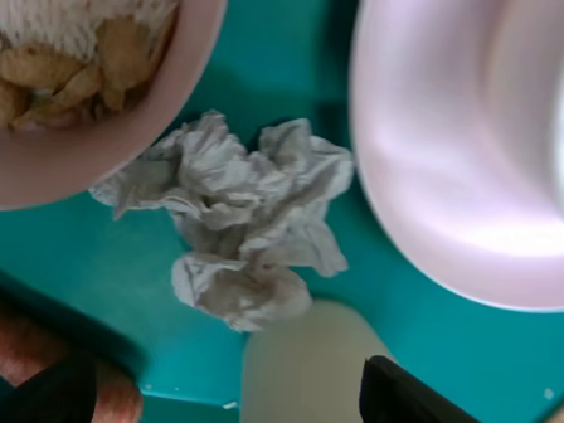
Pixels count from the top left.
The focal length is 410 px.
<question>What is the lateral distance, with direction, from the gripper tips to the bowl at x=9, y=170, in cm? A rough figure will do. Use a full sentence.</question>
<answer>The left/right displacement of the bowl at x=9, y=170 relative to the tool tip is 6 cm to the left.</answer>
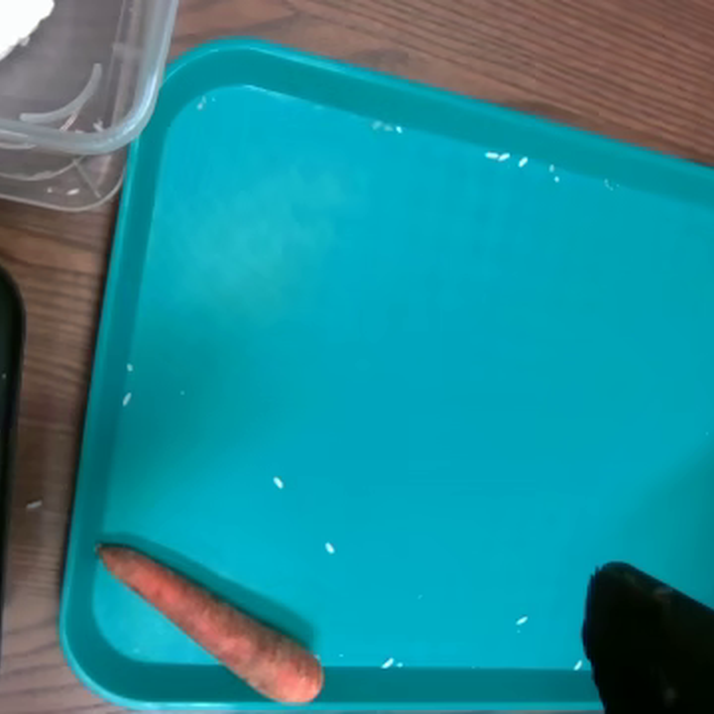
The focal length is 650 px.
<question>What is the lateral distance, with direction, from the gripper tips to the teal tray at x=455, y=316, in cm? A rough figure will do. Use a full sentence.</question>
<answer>The left/right displacement of the teal tray at x=455, y=316 relative to the tool tip is 9 cm to the right.</answer>
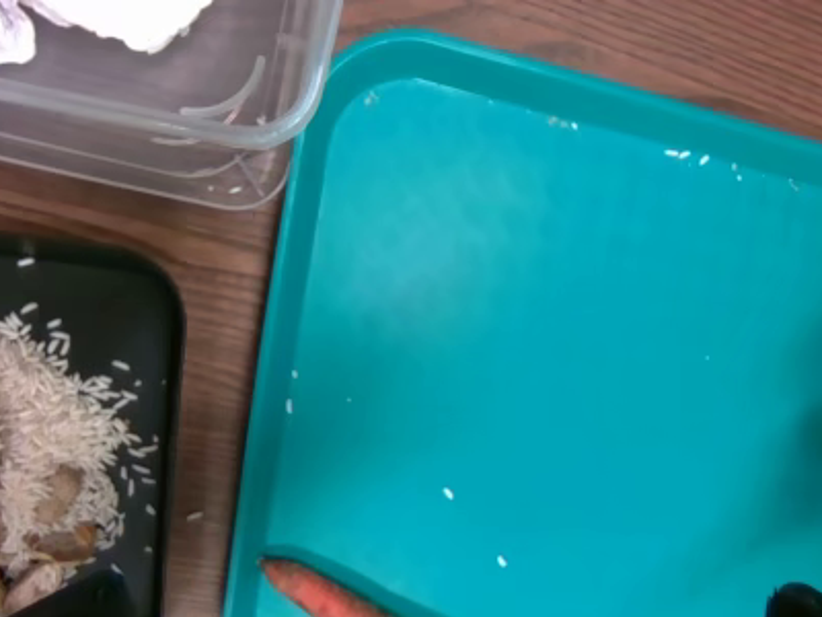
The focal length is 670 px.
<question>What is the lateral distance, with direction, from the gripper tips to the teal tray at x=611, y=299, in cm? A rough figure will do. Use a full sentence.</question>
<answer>The left/right displacement of the teal tray at x=611, y=299 relative to the tool tip is 7 cm to the right.</answer>
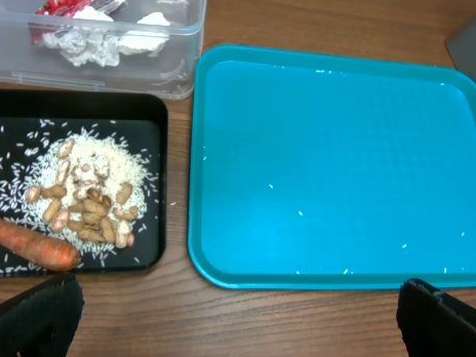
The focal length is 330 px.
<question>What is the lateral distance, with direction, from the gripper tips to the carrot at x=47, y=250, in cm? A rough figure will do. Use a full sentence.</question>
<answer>The left/right displacement of the carrot at x=47, y=250 relative to the tool tip is 17 cm to the left.</answer>
